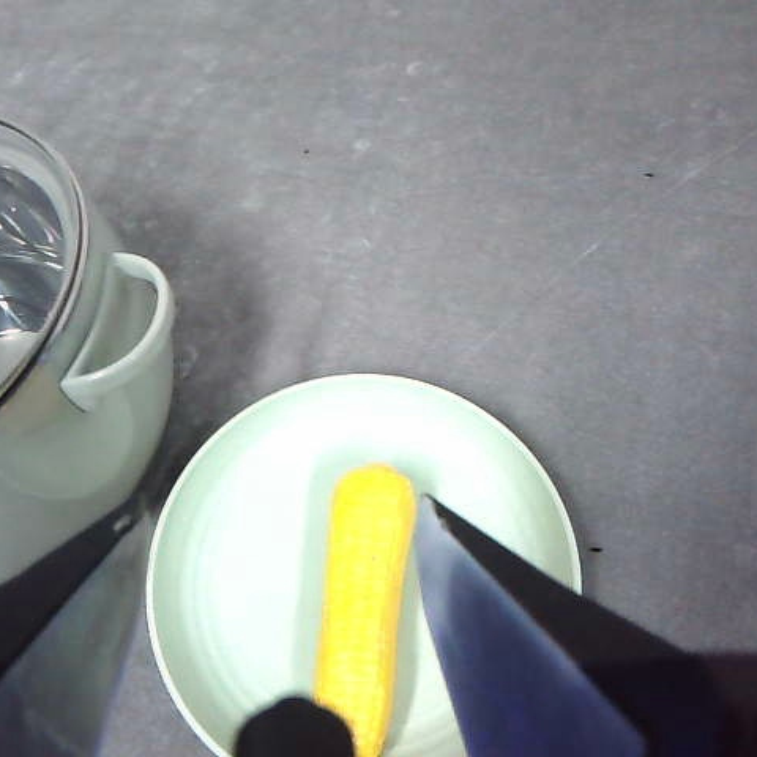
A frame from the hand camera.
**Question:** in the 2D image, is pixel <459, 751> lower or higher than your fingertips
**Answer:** Lower

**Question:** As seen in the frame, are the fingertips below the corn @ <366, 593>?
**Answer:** No

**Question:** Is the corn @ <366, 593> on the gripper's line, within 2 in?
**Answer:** No

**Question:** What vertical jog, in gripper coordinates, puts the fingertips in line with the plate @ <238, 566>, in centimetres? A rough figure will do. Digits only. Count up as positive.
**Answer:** -15

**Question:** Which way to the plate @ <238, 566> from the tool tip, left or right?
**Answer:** left

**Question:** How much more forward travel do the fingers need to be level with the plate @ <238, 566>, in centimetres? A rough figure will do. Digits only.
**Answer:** 19

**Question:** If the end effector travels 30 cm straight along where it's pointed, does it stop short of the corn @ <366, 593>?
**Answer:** No

